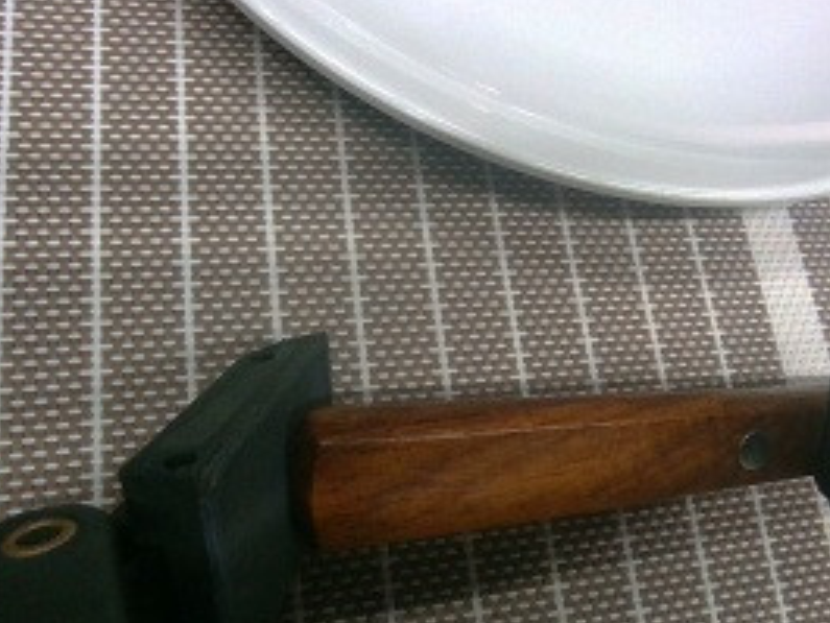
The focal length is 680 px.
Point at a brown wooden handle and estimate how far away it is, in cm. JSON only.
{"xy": [430, 471], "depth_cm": 7.7}
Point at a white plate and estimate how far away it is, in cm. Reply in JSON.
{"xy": [684, 92], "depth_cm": 13.3}
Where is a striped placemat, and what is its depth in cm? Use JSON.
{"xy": [142, 208], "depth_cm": 10.7}
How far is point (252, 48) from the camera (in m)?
0.119
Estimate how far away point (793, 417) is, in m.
0.093
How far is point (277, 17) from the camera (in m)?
0.100
